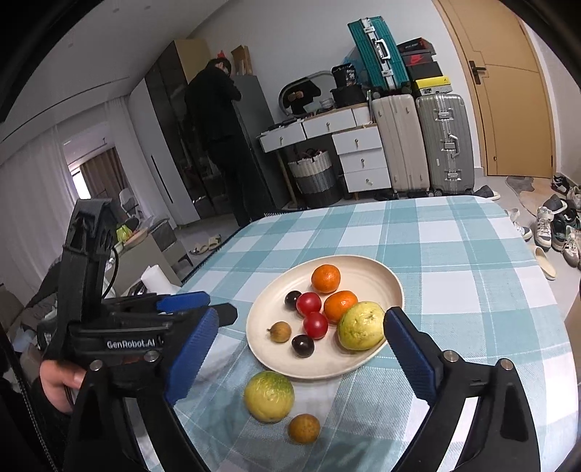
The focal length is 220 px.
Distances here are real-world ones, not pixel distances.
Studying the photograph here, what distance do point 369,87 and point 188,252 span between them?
236.0cm

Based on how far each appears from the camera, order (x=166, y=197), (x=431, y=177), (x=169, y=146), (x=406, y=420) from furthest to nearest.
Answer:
(x=166, y=197), (x=169, y=146), (x=431, y=177), (x=406, y=420)

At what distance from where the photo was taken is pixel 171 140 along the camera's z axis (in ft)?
7.755

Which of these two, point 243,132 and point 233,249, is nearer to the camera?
point 233,249

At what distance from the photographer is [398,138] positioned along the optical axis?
4.654 ft

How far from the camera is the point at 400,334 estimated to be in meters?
0.094

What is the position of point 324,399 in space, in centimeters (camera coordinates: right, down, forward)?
(2.5, 15.6, 19.7)

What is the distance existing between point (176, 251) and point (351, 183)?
1625mm

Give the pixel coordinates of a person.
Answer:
(218, 137)

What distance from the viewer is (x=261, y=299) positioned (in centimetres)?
33.2

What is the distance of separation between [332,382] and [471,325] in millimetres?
179

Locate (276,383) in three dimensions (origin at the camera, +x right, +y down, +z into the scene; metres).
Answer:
(-0.024, 0.126, 0.185)

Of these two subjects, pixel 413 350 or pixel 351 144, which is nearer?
pixel 413 350

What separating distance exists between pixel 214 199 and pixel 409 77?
2.553 m

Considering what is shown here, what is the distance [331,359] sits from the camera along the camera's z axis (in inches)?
9.27

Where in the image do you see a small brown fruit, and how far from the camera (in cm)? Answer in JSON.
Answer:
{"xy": [304, 428], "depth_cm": 15.3}

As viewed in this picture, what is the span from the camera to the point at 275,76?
1.795 m

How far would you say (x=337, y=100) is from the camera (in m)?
1.476

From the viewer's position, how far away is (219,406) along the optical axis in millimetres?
217

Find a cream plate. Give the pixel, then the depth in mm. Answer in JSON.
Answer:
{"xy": [385, 280], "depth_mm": 294}

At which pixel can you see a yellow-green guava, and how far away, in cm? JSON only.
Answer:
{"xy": [360, 325], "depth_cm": 20.8}
